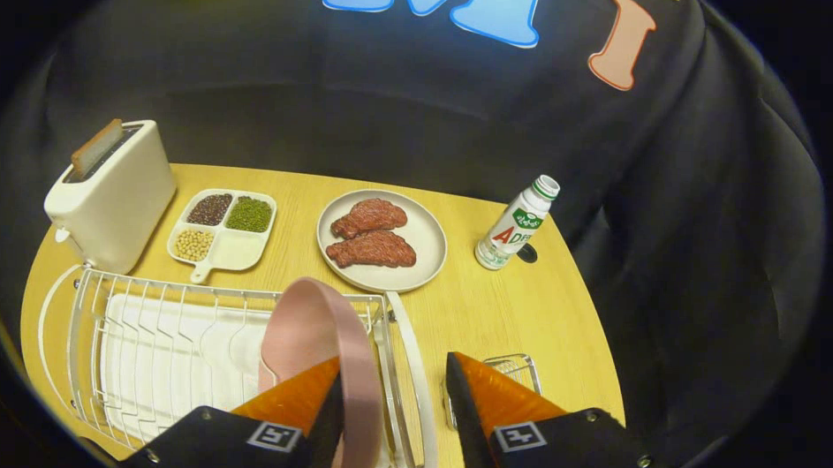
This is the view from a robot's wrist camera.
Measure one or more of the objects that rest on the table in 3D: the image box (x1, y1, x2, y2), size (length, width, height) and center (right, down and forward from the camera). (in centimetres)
white divided dish: [167, 188, 277, 284], [19.4, 15.8, 2.2], [-31.1, 1.2, 36.2] cm

